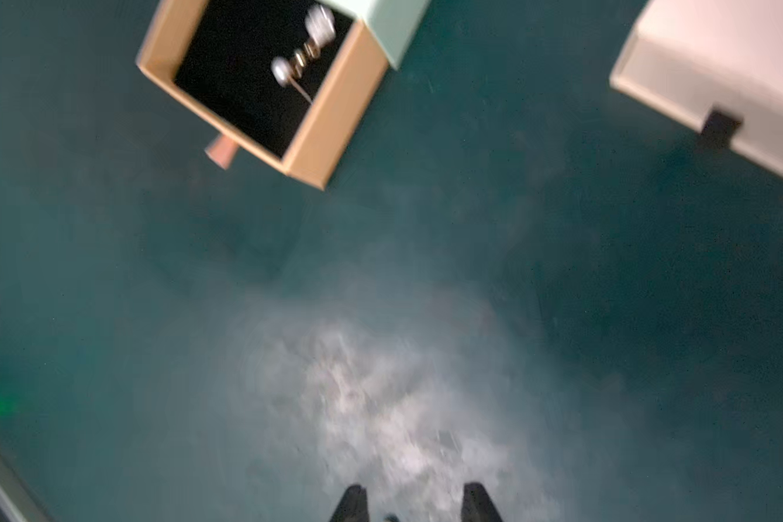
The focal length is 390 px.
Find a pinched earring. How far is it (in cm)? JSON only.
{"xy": [287, 71], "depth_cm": 18.1}
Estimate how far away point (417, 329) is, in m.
0.18
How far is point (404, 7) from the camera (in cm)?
16.3
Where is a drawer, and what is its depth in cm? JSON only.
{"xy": [228, 20], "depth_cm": 19.0}
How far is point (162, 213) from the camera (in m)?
0.22
